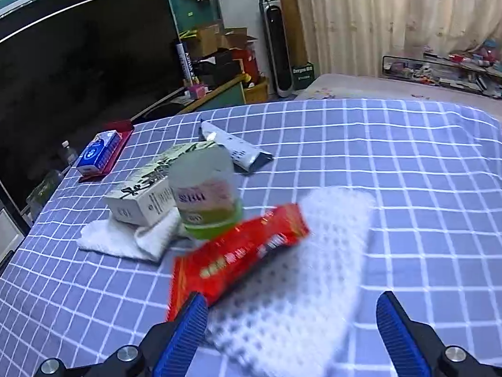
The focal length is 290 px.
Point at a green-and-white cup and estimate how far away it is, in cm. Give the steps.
Pixel: (205, 198)
Opposite edges: (174, 200), (236, 177)
Apparent size = √((236 - 174)² + (200 - 177)²) = 66 px
Real size ≈ 4.7 cm
Depth = focal length × real size / apparent size = 290 × 4.7 / 66 = 20.7 cm
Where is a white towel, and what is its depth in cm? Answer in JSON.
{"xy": [130, 240], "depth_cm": 24.6}
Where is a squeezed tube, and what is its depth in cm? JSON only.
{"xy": [238, 147], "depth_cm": 31.1}
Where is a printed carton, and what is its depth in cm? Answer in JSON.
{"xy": [149, 193], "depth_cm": 23.1}
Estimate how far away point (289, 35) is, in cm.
216.8
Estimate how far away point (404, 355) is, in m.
0.078
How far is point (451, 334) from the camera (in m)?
0.154
